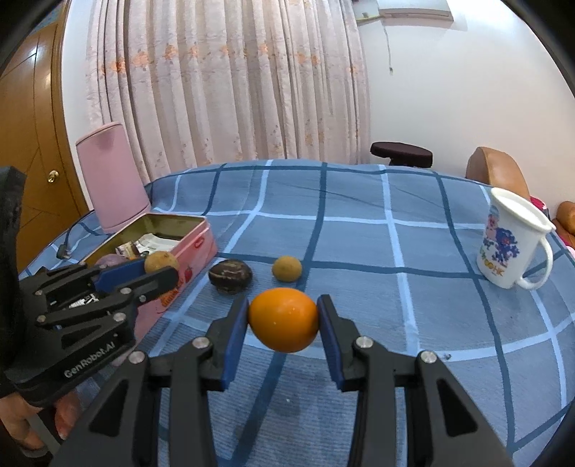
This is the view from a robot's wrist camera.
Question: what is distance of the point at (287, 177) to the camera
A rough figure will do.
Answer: About 0.37m.

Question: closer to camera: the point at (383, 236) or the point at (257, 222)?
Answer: The point at (383, 236) sits closer.

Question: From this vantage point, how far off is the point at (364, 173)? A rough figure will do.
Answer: I'd estimate 0.34m.

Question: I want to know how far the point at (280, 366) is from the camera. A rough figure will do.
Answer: Around 0.15m.

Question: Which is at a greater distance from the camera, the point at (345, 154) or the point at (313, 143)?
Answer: The point at (345, 154) lies farther out.

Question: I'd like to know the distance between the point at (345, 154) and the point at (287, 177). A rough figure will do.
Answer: Roughly 1.92m in a straight line.

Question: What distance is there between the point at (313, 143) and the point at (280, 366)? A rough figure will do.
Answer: That's roughly 1.78m.

